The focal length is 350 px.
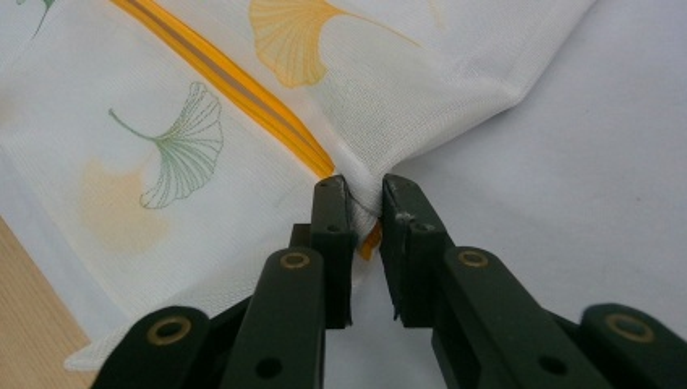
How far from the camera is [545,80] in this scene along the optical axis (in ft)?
0.357

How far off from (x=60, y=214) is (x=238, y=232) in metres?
0.094

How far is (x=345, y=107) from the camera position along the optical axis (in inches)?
4.92

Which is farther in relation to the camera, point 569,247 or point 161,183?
point 161,183

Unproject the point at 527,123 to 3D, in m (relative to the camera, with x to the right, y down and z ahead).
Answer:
(0.063, -0.024, 0.120)

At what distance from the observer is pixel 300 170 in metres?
0.132

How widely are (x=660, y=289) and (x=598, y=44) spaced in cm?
8.2

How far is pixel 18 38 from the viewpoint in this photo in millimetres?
199

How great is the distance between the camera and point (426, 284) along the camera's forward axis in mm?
78

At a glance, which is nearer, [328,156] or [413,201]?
[413,201]

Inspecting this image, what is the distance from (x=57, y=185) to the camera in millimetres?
168

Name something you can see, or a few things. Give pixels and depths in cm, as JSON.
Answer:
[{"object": "orange zipper", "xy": [235, 89], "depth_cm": 15.7}]

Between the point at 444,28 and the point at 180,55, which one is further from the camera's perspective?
the point at 180,55

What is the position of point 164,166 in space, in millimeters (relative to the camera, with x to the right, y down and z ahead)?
(-81, -13, 160)

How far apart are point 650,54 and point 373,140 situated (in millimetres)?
97

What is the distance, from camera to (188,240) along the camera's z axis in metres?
0.147

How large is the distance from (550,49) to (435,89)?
36 millimetres

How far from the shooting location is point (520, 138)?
120mm
